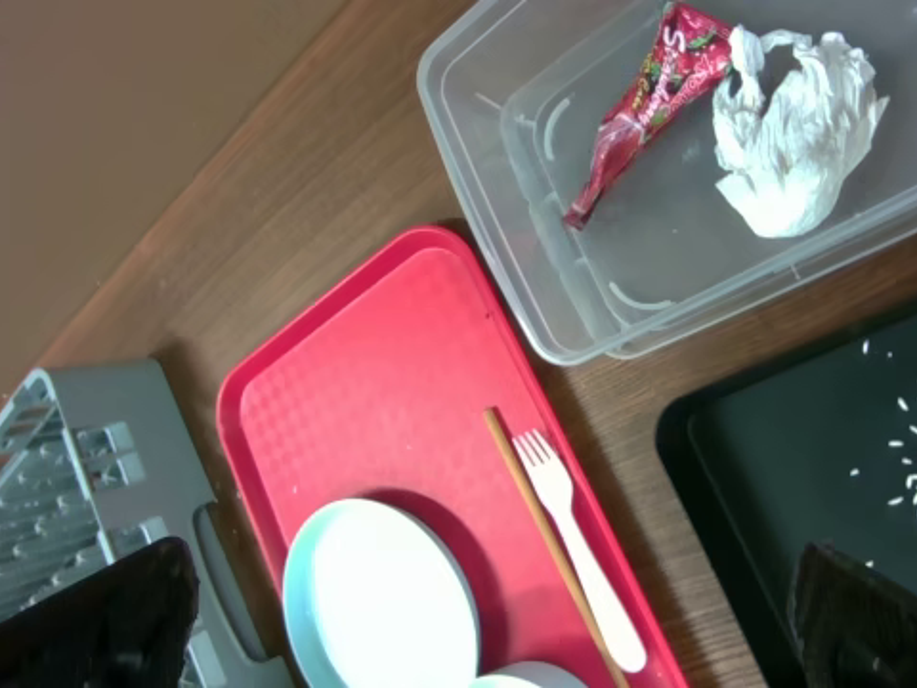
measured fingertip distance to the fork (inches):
12.4
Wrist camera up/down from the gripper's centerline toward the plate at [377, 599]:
down
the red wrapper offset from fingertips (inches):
4.2 to the right, 2.8 up and 12.1 forward
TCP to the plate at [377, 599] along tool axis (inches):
11.2
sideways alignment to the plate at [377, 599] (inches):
3.6 to the left
